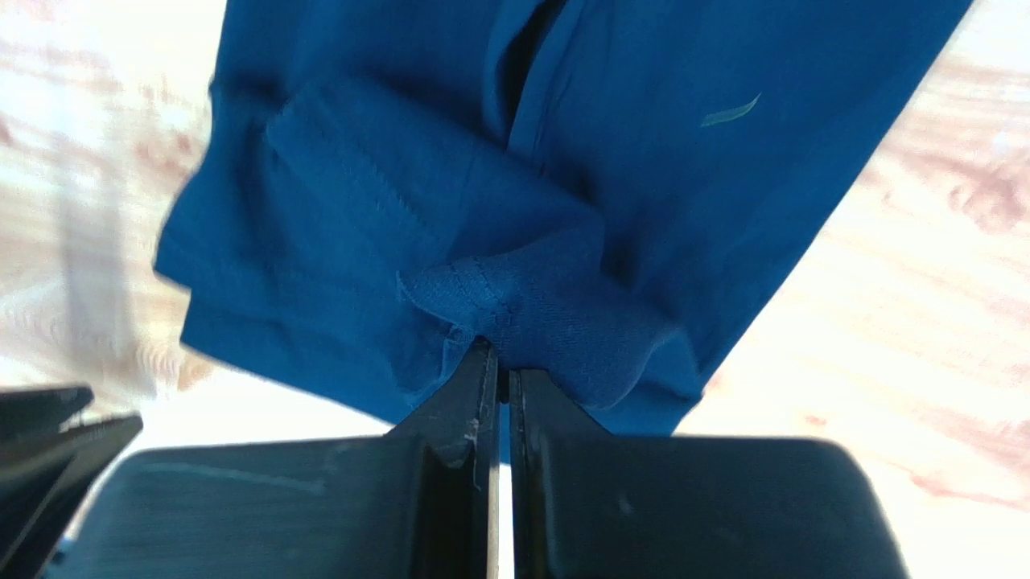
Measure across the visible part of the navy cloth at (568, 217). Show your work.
True span ≈ 23.5 cm
Endpoints: (169, 217), (826, 217)
Span in pixels = 826 - 169 = 657 px
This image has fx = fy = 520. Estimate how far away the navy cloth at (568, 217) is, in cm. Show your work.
Distance from the camera = focal length * true span / span in pixels = 520 * 23.5 / 657 = 18.6 cm
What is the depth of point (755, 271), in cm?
18.5
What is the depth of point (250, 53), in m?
0.177
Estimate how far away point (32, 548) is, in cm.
20.0
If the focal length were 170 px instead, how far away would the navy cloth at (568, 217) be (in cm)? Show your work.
Distance from the camera = focal length * true span / span in pixels = 170 * 23.5 / 657 = 6.1 cm
